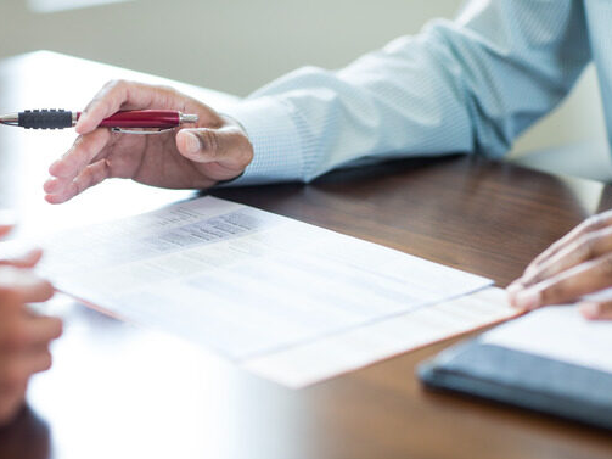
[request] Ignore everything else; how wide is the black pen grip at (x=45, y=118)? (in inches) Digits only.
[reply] 0.5
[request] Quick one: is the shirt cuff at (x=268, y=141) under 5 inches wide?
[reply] Yep
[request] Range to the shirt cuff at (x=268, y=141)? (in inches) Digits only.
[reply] 41.1
